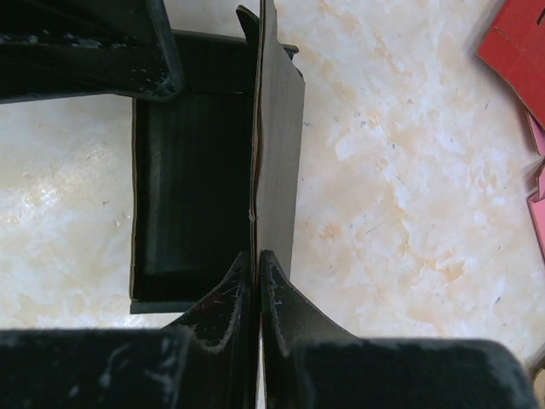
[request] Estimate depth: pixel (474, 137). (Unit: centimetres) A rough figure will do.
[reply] 27 cm
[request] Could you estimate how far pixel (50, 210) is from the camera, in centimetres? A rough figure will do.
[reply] 19 cm
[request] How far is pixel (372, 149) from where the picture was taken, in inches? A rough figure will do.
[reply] 10 in
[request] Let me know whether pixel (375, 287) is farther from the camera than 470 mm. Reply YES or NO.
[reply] NO
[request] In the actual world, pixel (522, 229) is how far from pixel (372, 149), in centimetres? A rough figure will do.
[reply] 16 cm
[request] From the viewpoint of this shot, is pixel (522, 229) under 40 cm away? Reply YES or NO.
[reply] YES
